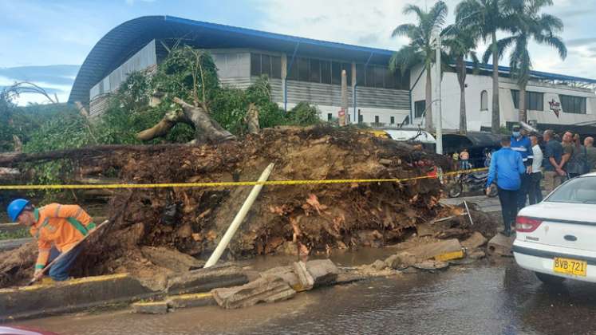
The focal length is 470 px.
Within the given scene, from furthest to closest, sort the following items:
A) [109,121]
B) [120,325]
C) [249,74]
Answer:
[249,74], [109,121], [120,325]

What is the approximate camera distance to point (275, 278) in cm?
543

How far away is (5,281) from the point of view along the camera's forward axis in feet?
18.9

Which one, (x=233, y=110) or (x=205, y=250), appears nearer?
(x=205, y=250)

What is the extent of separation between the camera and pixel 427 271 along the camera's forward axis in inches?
253

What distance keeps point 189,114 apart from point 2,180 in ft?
12.0

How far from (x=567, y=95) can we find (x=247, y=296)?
49.3 m

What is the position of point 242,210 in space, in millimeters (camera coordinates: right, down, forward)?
(-805, 616, 6723)

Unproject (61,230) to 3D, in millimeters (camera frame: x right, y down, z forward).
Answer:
(-2685, 721, 5301)

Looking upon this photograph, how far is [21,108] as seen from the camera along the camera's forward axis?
1423 cm

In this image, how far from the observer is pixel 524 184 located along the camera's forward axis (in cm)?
862

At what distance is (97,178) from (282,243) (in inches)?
144

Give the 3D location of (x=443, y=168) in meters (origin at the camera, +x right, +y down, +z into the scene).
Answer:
(2.91, 0.02, 9.33)

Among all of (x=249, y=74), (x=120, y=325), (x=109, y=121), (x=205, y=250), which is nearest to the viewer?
(x=120, y=325)

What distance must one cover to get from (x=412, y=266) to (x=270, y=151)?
9.77ft

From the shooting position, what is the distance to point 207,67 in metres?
17.2

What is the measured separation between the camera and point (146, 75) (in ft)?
52.7

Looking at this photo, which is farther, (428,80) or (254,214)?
(428,80)

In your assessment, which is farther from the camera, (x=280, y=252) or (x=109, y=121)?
(x=109, y=121)

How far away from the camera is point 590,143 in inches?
468

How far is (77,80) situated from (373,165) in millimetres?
44087

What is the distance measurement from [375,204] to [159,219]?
374cm

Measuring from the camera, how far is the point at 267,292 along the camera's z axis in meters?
5.24
